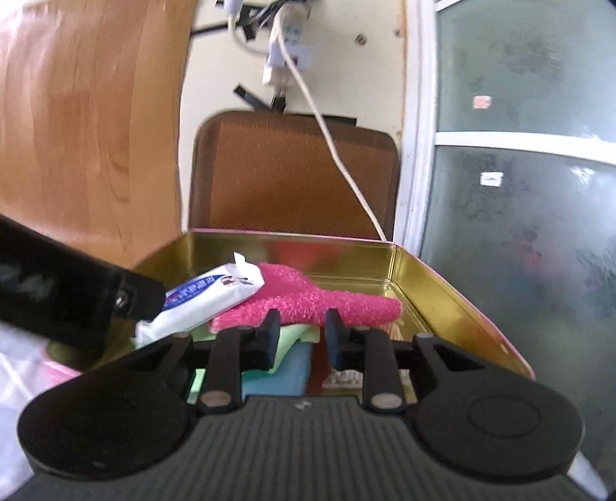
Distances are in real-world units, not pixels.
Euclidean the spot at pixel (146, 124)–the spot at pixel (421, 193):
493 mm.
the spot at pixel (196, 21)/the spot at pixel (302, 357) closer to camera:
The spot at pixel (302, 357).
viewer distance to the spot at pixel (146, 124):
396 mm.
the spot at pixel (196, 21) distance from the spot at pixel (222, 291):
477 mm.
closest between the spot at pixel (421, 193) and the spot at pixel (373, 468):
The spot at pixel (373, 468).
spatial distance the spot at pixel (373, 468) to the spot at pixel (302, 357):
153 mm.
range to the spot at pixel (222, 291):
197 mm.
